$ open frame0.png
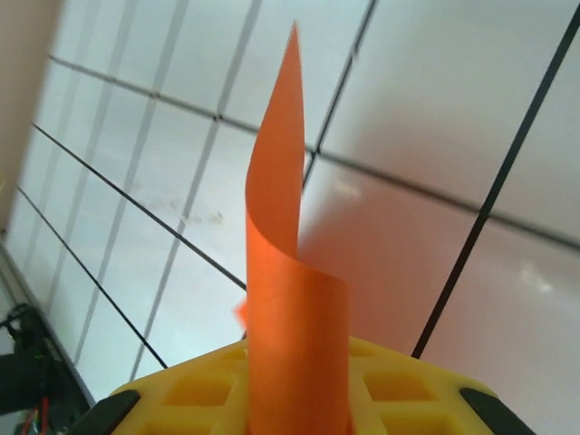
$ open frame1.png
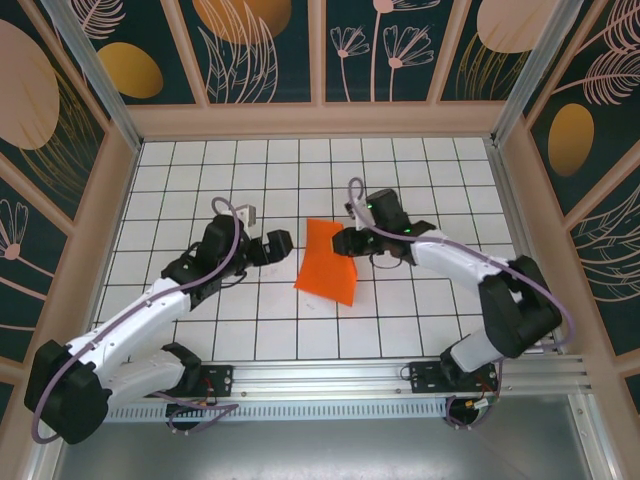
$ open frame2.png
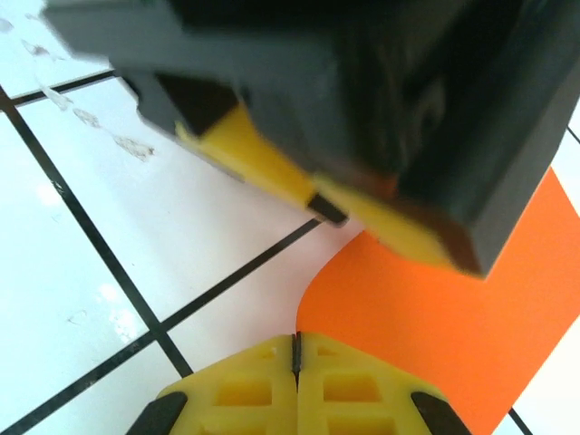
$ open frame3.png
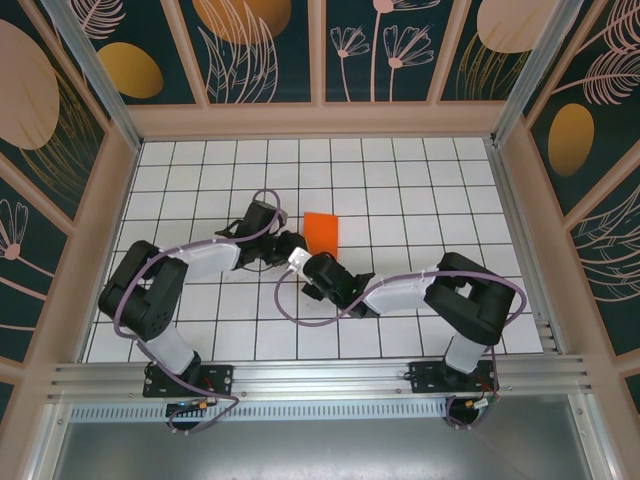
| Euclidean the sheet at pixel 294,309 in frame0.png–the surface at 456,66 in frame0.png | 169 millimetres |
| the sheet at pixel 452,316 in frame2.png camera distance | 155 millimetres |
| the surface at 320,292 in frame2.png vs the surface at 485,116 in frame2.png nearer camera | the surface at 485,116 in frame2.png |
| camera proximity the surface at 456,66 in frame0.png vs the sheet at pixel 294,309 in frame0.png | the sheet at pixel 294,309 in frame0.png |
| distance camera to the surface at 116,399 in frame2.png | 111 millimetres |
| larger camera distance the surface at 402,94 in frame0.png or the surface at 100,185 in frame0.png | the surface at 100,185 in frame0.png |
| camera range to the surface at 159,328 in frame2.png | 122 millimetres |
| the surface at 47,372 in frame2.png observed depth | 107 millimetres |
